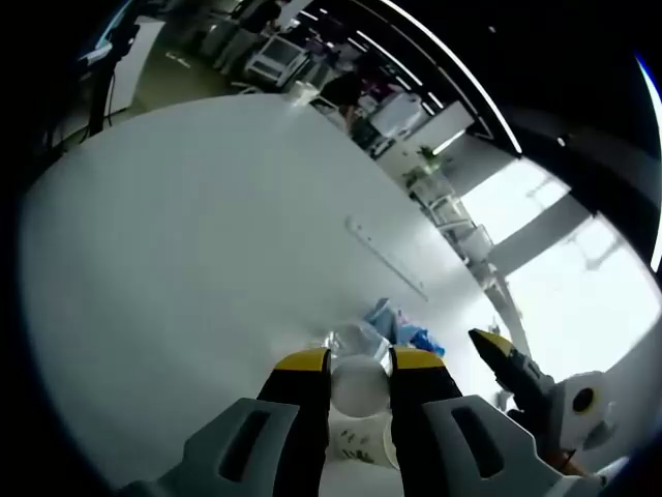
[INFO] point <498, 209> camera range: 316.5 cm.
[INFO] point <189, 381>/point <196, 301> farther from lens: Point <196, 301>.
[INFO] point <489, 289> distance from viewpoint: 202.5 cm.
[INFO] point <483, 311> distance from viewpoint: 102.6 cm.
